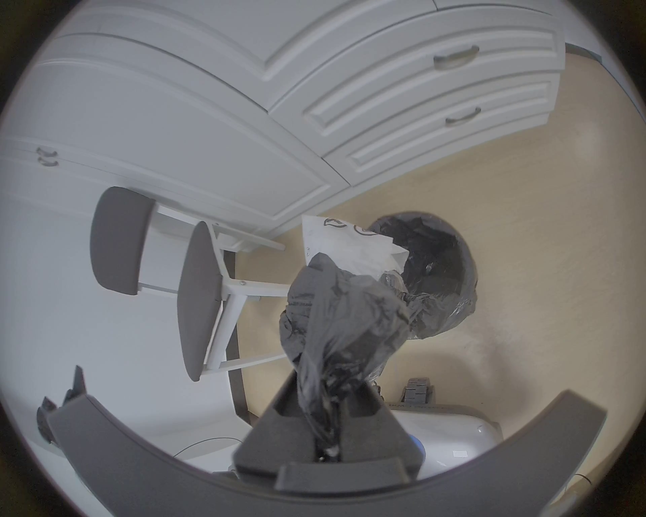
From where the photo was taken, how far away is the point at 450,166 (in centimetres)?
44.7

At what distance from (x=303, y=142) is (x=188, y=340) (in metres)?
0.662

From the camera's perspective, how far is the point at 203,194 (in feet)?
1.624

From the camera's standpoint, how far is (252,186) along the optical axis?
517 mm

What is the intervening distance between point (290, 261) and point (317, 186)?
39.8 cm

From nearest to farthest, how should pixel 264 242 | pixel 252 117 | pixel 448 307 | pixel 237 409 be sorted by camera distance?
pixel 448 307 < pixel 252 117 < pixel 264 242 < pixel 237 409

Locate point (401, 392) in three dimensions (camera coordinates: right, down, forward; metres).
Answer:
(0.251, 0.422, 0.440)

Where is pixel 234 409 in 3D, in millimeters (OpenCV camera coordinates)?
(-621, 1051, 896)

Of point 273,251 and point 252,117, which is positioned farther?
point 273,251

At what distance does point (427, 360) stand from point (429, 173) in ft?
1.926

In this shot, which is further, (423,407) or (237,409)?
(237,409)

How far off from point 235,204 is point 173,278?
68.4cm

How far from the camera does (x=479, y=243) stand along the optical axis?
0.384m

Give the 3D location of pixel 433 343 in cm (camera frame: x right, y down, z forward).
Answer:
(31.9, 24.2, 41.9)

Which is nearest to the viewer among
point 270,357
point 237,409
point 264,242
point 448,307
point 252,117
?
point 448,307

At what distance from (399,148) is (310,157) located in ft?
0.845

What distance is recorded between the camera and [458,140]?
381mm

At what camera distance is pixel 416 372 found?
430 mm

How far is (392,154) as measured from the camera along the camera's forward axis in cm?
44.6

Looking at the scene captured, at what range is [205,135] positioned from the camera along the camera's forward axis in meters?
0.306

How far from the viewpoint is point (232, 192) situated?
0.525 m

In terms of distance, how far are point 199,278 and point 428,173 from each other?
30.17 inches

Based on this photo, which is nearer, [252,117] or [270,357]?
[252,117]
